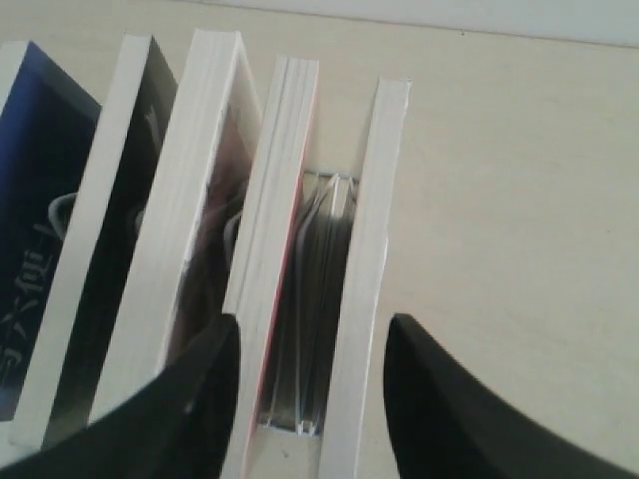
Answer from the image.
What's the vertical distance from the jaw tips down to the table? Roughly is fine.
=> 24 cm
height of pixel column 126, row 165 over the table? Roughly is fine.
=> 20 cm
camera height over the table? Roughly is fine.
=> 37 cm
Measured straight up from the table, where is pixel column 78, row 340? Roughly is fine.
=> 20 cm
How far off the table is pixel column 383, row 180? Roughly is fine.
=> 21 cm
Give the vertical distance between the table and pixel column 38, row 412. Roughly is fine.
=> 21 cm
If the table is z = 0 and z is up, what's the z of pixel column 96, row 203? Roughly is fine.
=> 21 cm
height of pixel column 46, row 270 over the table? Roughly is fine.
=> 16 cm
